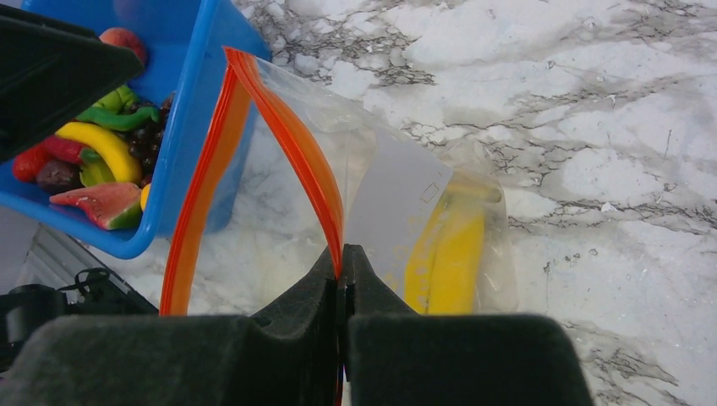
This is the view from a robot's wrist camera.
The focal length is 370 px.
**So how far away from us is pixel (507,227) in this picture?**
0.317 m.

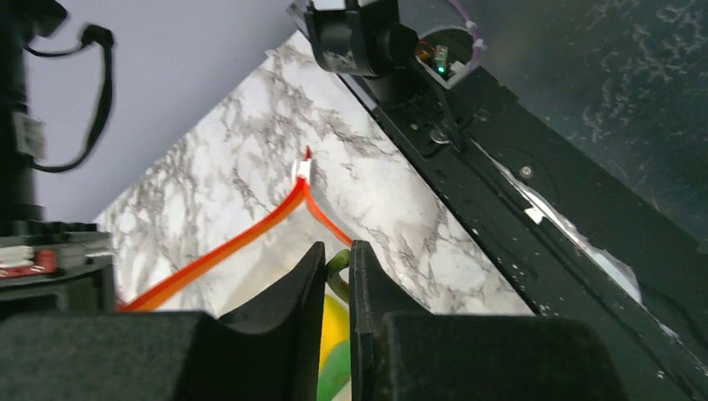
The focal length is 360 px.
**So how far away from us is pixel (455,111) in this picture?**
0.396 m.

